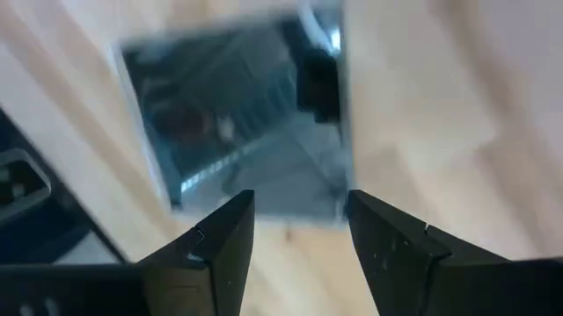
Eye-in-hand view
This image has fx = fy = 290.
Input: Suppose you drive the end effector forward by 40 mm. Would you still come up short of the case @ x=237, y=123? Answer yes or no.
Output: Yes
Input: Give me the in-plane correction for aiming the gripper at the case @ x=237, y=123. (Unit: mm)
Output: Left 38 mm, up 11 mm
